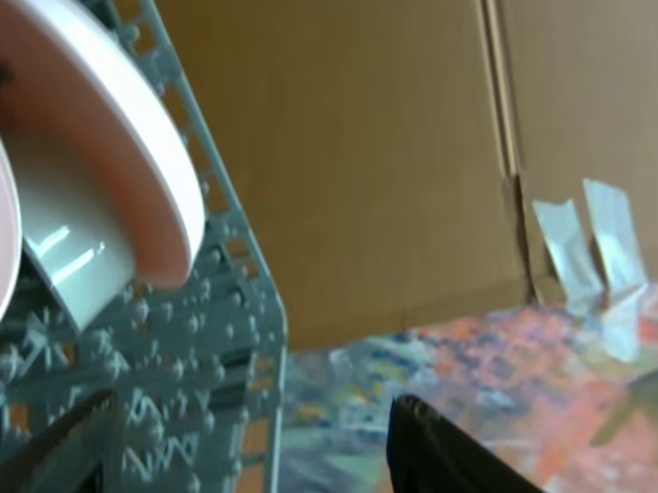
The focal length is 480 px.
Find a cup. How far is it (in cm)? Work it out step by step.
Position in the image: (76, 245)
Endpoints: (18, 134), (108, 302)
Span in the image = √((108 - 18)² + (302 - 134)²) = 191 px
True span ≈ 9.4 cm
Depth = focal length · true span / span in the image = 480 · 9.4 / 191 = 23.6 cm
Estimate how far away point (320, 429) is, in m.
0.923
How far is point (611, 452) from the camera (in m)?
0.883
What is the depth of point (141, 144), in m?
0.179
